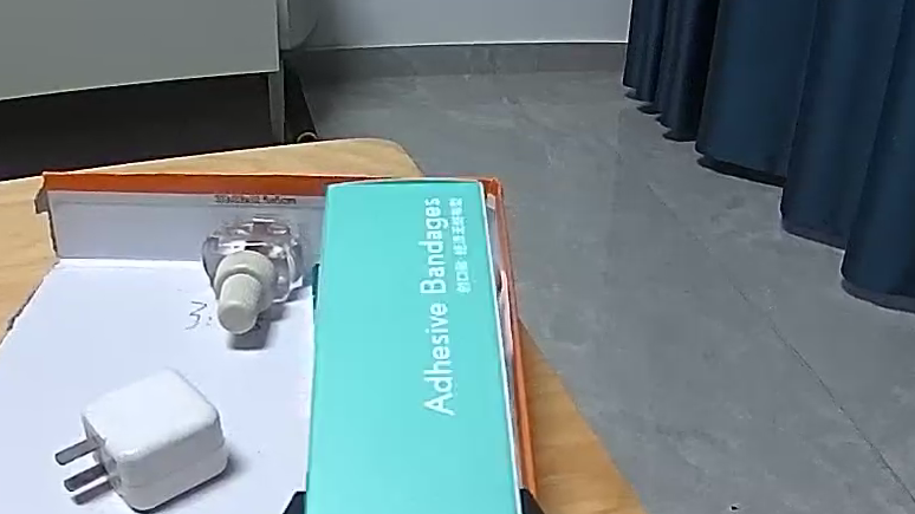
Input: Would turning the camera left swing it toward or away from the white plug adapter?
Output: toward
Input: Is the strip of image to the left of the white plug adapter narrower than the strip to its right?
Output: yes
